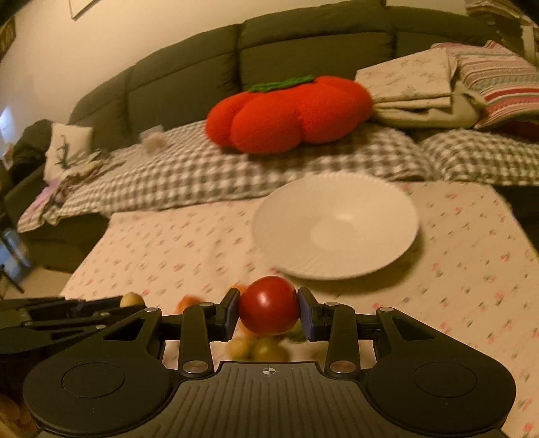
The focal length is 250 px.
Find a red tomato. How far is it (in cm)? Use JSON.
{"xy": [268, 305], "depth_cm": 12.1}
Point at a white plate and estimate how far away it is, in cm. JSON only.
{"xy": [326, 225], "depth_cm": 34.6}
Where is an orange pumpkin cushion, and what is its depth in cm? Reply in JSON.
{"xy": [322, 110], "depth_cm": 38.0}
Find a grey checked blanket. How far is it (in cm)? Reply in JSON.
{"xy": [193, 170], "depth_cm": 48.2}
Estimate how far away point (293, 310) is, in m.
0.124
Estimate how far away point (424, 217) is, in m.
0.314
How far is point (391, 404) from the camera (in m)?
0.041
